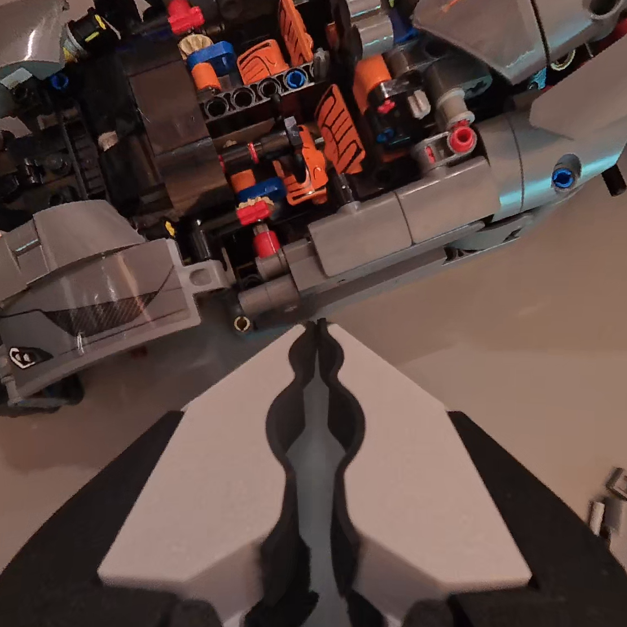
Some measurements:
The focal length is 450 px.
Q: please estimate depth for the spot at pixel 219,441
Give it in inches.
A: 3.3 in
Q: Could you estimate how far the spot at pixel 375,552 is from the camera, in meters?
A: 0.064 m
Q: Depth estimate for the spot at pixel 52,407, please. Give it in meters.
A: 0.148 m
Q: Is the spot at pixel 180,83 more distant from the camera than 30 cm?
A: nope
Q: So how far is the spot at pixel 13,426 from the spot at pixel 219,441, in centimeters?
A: 11.1 cm
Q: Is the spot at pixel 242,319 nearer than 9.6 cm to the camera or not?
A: nope
